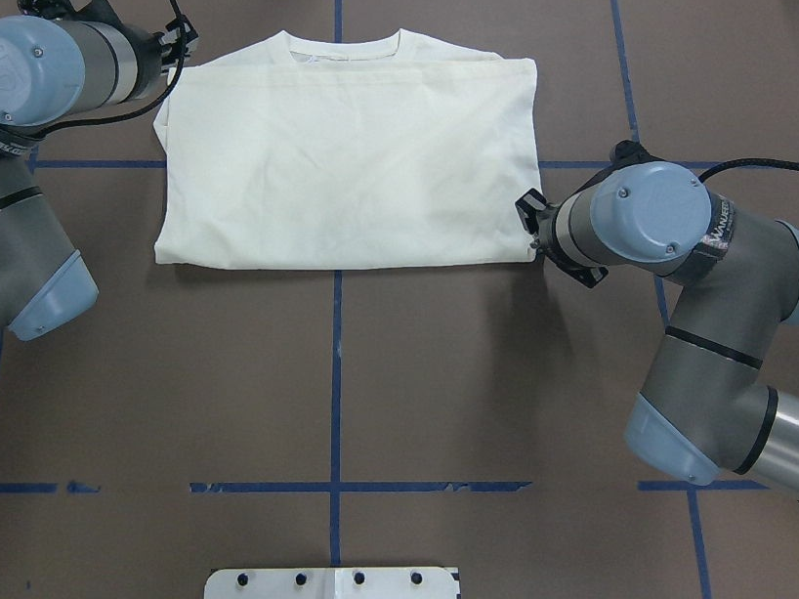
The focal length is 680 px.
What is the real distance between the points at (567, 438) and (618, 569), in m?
0.142
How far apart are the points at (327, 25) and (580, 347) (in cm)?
56.0
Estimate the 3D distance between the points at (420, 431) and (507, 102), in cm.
44.2
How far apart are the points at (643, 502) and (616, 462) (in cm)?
4.9
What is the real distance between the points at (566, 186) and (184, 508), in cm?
60.8
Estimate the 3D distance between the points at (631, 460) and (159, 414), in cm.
54.0
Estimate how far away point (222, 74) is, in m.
0.934
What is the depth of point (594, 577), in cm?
73.0
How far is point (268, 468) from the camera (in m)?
0.763
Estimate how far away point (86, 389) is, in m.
0.792
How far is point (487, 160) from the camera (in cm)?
88.2
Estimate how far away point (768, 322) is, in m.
0.530
